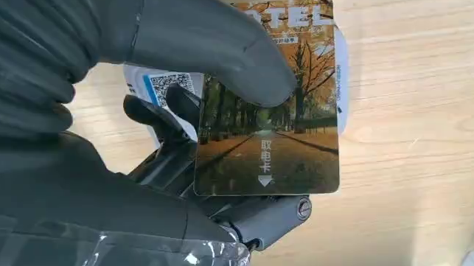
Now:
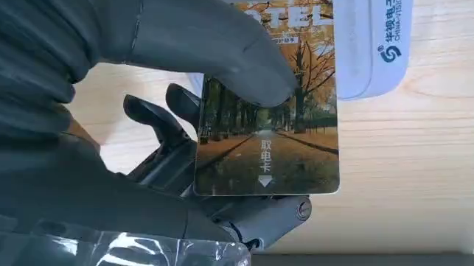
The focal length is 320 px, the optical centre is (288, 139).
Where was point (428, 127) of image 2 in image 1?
[363, 170]
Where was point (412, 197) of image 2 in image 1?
[354, 235]
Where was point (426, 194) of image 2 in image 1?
[365, 230]
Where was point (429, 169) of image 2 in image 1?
[366, 207]
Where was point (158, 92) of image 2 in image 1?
[114, 156]
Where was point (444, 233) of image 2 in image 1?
out of view
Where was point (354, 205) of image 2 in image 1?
[303, 251]
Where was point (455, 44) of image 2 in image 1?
[379, 102]
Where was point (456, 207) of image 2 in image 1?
[391, 239]
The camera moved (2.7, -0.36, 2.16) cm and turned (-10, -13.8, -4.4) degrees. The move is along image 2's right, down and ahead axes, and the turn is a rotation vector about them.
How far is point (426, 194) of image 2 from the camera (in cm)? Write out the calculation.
In image 1: (365, 230)
Lens distortion: small
With the camera's turn undone = (365, 230) rotated by (10, 13.8, 4.4) degrees = (443, 186)
Disparity in x = 443 − 426 = 17 px
Pixels from centre = 443 − 288 = 155 px
Depth = (focal length × move right − pixels from centre × move ahead) / disparity = (320 × 2.7 − 155 × 2.16) / 17 = (864 − 334.8) / 17 = 529.2 / 17 = 31.1 cm
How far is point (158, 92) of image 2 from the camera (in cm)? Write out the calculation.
In image 1: (114, 156)
Lens distortion: small
With the camera's turn undone = (114, 156) rotated by (10, 13.8, 4.4) degrees = (204, 91)
Disparity in x = 204 − 158 = 46 px
Pixels from centre = 204 − 288 = -84 px
Depth = (focal length × move right − pixels from centre × move ahead) / disparity = (320 × 2.7 − (-84) × 2.16) / 46 = (864 − (-181.44)) / 46 = 1045.44 / 46 = 22.7 cm
